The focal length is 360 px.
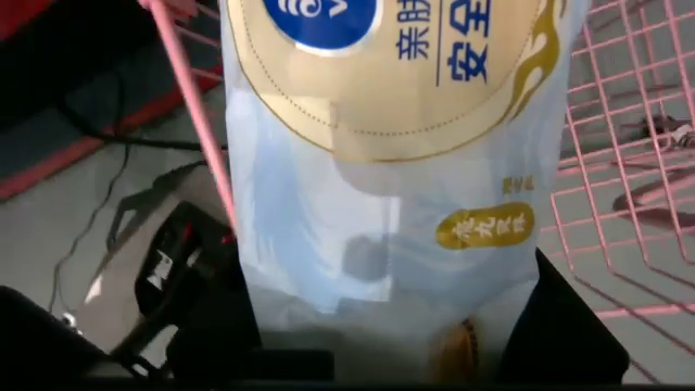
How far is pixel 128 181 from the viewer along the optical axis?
1114 mm

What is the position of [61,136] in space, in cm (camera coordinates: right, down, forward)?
(-79.5, -17.0, 99.4)

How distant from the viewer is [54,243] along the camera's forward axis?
1270 millimetres

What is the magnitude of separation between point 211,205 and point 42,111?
634 mm

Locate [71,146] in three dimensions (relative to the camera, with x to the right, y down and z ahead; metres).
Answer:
(-0.777, -0.144, 1.006)

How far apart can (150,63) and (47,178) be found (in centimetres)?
68.2

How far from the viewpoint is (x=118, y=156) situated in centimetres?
110.2

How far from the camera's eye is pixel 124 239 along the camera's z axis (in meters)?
0.84

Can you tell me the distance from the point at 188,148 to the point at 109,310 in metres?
0.47

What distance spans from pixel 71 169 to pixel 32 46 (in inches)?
26.72

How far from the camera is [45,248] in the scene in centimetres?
129.1

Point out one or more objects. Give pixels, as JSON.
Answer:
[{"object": "pack", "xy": [391, 162]}]

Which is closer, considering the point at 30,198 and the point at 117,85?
the point at 117,85

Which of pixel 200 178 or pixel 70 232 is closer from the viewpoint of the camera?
pixel 200 178

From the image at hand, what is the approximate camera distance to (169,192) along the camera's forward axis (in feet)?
2.56

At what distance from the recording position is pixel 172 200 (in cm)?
78.2

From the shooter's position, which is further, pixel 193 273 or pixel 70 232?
pixel 70 232

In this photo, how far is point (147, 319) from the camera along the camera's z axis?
2.788 ft
